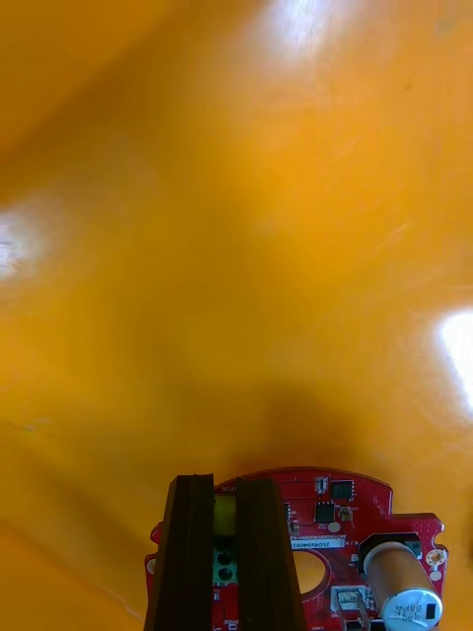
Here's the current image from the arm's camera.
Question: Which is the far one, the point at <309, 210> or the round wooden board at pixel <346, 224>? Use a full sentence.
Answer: The camera can't see the round wooden board from here.

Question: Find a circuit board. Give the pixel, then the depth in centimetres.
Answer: <341, 513>, 12 cm

